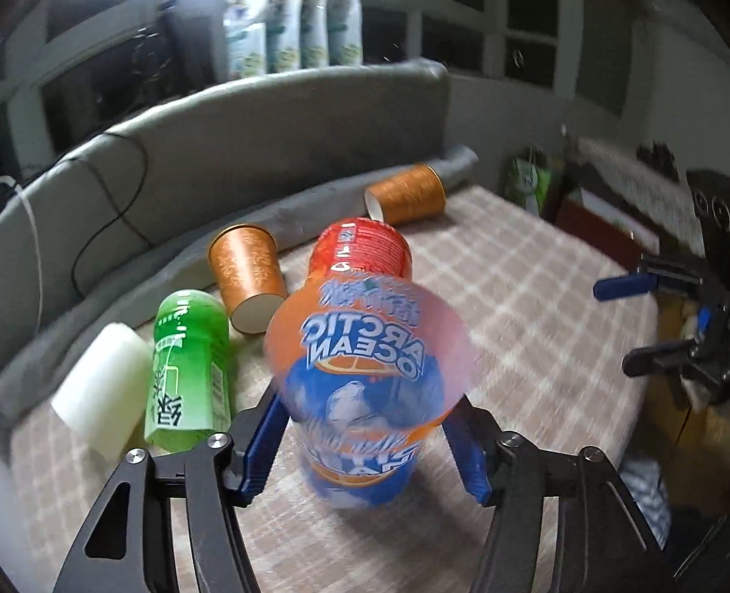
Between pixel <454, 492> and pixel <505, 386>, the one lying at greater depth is pixel <505, 386>.
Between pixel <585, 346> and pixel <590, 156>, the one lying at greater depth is pixel <590, 156>.
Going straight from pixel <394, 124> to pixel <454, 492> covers 44.0 centimeters.
